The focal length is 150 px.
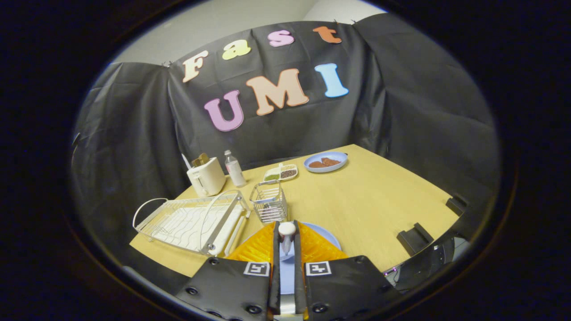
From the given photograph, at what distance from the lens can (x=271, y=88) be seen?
32.69 inches

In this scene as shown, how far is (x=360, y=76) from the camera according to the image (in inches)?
27.50

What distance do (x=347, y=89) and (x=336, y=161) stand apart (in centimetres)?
60.7

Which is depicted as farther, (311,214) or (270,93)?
(270,93)

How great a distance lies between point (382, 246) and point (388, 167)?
1.295 ft

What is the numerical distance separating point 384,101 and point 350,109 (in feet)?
0.901

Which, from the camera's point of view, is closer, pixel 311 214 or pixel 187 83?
pixel 311 214

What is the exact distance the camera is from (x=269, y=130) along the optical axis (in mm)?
934

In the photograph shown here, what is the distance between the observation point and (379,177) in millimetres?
444

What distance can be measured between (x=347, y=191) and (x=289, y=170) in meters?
0.310

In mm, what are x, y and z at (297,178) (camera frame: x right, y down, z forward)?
(36, 55, 600)

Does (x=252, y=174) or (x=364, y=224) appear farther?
(x=252, y=174)

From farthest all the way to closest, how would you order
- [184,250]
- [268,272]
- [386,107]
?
[386,107] > [184,250] > [268,272]

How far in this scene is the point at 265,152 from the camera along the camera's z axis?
0.994 m

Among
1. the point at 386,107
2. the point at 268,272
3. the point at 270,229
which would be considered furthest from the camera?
the point at 386,107

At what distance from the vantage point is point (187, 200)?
46.0cm

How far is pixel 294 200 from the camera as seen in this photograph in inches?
17.85

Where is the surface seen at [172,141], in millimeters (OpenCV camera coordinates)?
(-954, -236, 910)

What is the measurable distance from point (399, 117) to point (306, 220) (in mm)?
933

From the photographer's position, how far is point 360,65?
26.27 inches

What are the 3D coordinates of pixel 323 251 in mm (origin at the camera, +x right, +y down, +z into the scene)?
(24, 69, 84)

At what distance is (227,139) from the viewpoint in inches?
38.24

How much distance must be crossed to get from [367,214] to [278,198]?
0.232 metres
